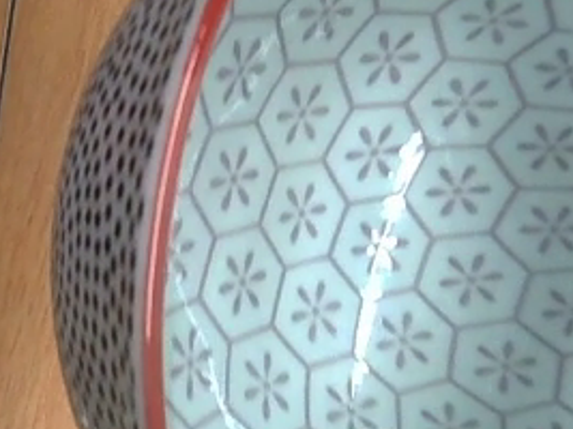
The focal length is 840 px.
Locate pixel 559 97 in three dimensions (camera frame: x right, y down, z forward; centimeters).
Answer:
(4.4, -2.0, 14.9)

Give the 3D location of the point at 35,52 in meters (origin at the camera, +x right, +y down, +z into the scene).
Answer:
(-0.083, -0.054, 0.268)

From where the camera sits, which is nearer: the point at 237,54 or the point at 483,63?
the point at 237,54

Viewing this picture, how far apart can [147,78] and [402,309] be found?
0.286ft

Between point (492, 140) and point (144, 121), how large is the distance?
9.1cm

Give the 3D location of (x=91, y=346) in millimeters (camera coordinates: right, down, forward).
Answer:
(-20, 14, 84)

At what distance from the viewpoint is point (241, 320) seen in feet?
0.450

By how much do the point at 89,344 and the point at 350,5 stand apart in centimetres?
7.5

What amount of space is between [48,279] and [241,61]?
0.158 m

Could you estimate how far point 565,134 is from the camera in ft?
0.497

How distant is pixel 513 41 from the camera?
14.5 centimetres

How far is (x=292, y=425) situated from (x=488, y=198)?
53 millimetres

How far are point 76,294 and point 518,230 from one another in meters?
0.091

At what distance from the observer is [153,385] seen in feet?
0.230

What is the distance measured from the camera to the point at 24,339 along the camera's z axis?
0.257m

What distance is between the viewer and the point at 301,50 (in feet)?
0.444

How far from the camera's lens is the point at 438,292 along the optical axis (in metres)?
0.157

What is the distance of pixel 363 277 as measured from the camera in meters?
0.153

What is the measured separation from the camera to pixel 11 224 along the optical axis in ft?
0.850
